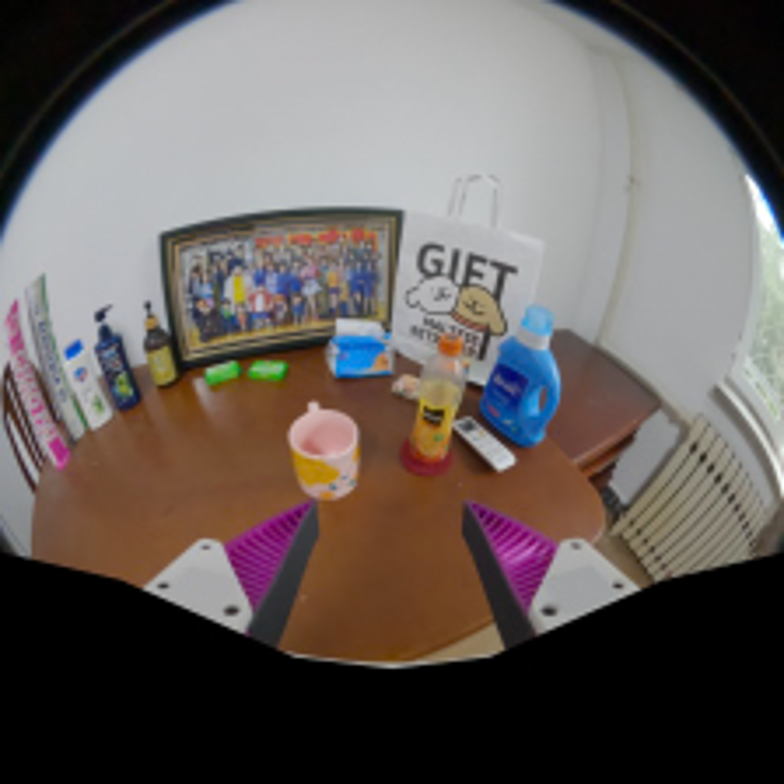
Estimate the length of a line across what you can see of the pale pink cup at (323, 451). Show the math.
True size ≈ 12.7 cm
Edge pixels: (323, 411), (323, 498)
Size in pixels = 498 − 411 = 87 px
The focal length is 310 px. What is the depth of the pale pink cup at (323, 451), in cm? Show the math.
Distance = focal length × true size / size in pixels = 310 × 12.7 / 87 = 45.3 cm
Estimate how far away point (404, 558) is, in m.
0.357
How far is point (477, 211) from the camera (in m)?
0.836
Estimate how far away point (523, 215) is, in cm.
90.2
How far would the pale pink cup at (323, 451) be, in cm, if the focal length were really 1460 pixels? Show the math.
Distance = focal length × true size / size in pixels = 1460 × 12.7 / 87 = 213.1 cm
